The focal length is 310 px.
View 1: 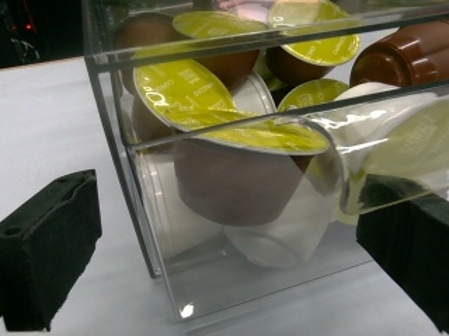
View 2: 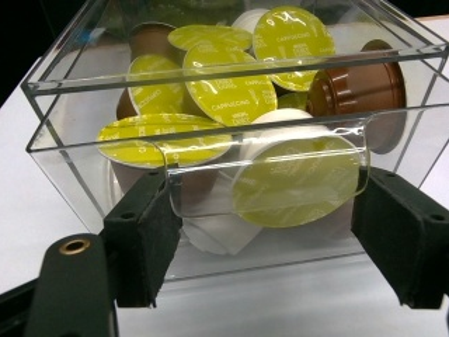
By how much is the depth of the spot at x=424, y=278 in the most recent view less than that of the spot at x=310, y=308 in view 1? 9.8 centimeters
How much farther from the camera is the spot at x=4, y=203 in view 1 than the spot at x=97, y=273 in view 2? 13.3 centimeters
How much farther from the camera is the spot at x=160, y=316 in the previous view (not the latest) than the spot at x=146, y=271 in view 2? 8.0 centimeters
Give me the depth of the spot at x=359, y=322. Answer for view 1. 16.7 centimeters
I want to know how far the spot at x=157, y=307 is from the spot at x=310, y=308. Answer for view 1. 8.4 centimeters
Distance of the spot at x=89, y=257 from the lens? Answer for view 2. 6.6 centimeters
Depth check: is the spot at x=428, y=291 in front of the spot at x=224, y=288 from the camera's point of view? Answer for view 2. Yes
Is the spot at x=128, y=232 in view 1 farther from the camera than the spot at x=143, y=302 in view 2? Yes
